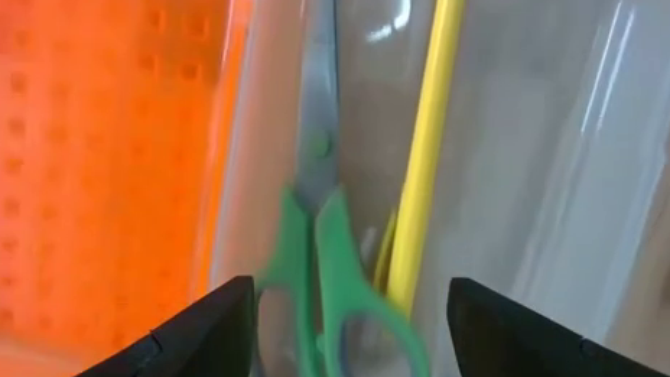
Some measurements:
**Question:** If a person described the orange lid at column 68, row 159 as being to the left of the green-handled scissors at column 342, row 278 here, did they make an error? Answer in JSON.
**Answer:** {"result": "no"}

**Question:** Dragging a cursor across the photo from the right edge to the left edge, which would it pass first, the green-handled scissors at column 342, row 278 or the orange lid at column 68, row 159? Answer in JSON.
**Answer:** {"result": "the green-handled scissors"}

